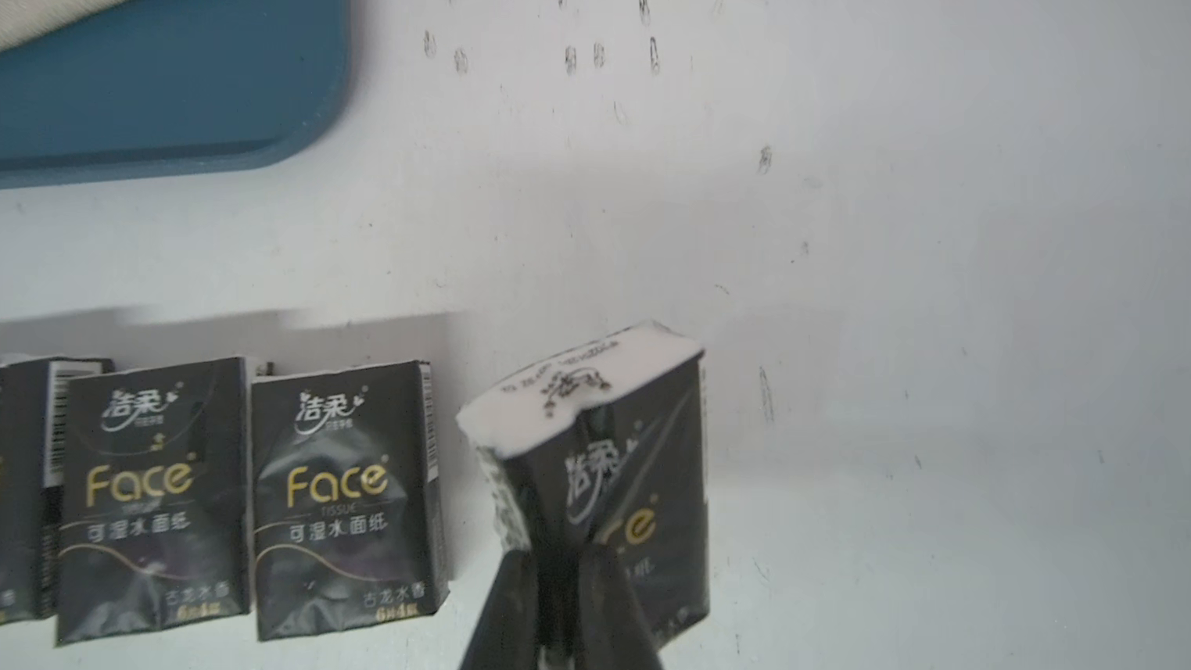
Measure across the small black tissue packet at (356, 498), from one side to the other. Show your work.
Actual size: about 4.9 cm
Opposite edges: (254, 507), (438, 492)
Apparent size = sqrt((438 - 254)^2 + (507 - 492)^2) = 185 px
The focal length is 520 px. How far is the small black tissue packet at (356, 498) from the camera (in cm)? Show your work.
Distance = focal length * actual size / apparent size = 520 * 4.9 / 185 = 13.8 cm
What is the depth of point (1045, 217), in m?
0.181
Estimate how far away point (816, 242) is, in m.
0.177
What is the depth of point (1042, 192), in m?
0.183
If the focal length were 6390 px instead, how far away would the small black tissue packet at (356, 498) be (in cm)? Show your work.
Distance = focal length * actual size / apparent size = 6390 * 4.9 / 185 = 169.2 cm
